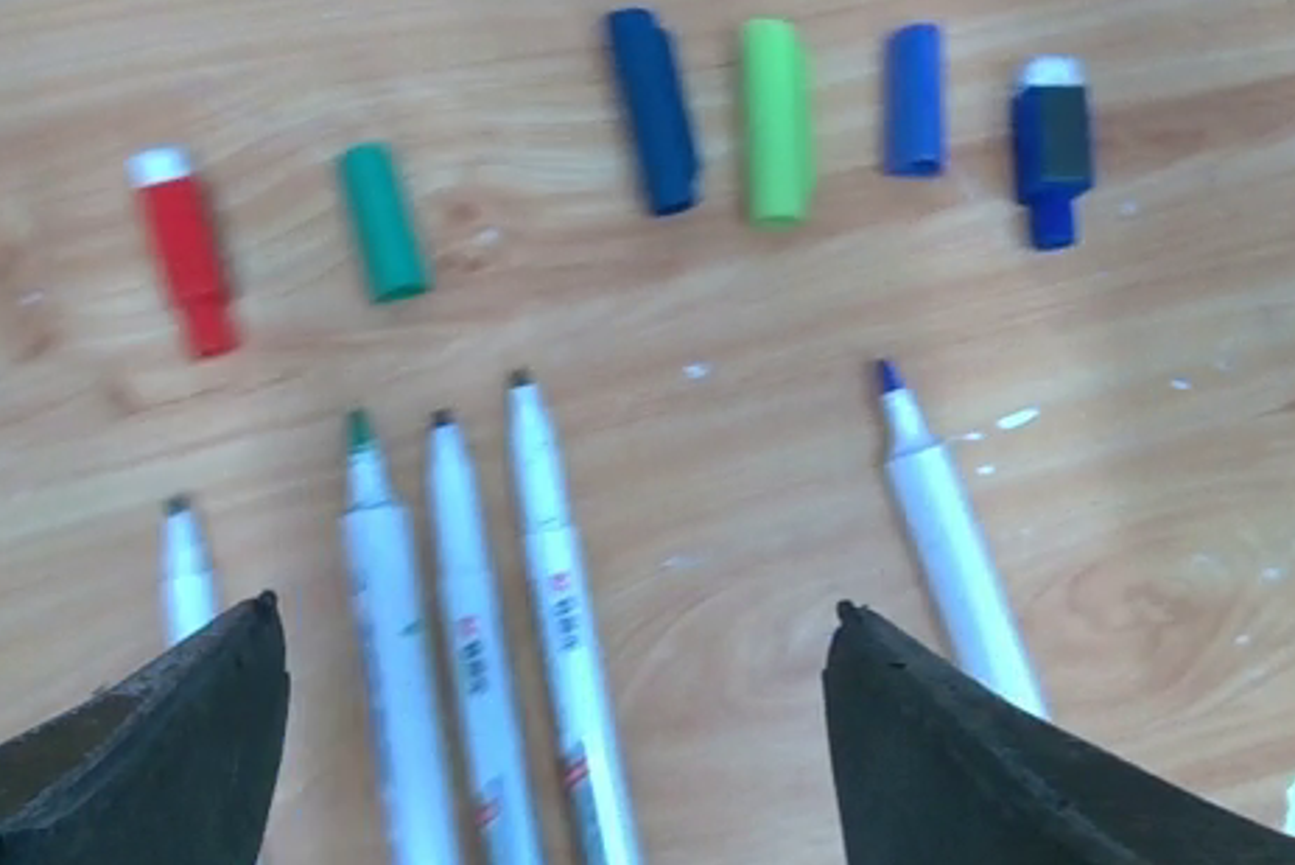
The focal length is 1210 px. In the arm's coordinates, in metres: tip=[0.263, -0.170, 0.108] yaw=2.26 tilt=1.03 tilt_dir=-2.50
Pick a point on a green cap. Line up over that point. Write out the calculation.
Green cap: pixel (370, 177)
Going straight down, the gripper lands at: (522, 643)
Offset right in the picture ~ -0.032 m
Offset up in the picture ~ 0.090 m
Picture right, in the arm's axes = (cos(yaw), sin(yaw)) = (cos(2.26), sin(2.26)) = (-0.636, 0.772)
Picture up, in the arm's axes = (-sin(yaw), cos(yaw)) = (-0.772, -0.636)
Move = offset right * picture right + offset up * picture up = -0.032 * (-0.636, 0.772) + 0.090 * (-0.772, -0.636) = (-0.049, -0.082) m
New position = tip + move = (0.263, -0.170) + (-0.049, -0.082) = (0.214, -0.252) m
Length of the move = sqrt((-0.049)**2 + (-0.082)**2) = 0.096 m
Already lined up (within 0.02 m)? 0.096 >= 0.02, so no
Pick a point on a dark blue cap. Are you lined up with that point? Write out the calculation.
Dark blue cap: pixel (641, 51)
Going straight down, the gripper lands at: (522, 643)
Offset right in the picture ~ 0.021 m
Offset up in the picture ~ 0.119 m
Picture right, in the arm's axes = (cos(yaw), sin(yaw)) = (cos(2.26), sin(2.26)) = (-0.636, 0.772)
Picture up, in the arm's axes = (-sin(yaw), cos(yaw)) = (-0.772, -0.636)
Move = offset right * picture right + offset up * picture up = 0.021 * (-0.636, 0.772) + 0.119 * (-0.772, -0.636) = (-0.105, -0.059) m
New position = tip + move = (0.263, -0.170) + (-0.105, -0.059) = (0.158, -0.229) m
Length of the move = sqrt((-0.105)**2 + (-0.059)**2) = 0.120 m
Lined up (within 0.02 m)? 0.120 >= 0.02, so no
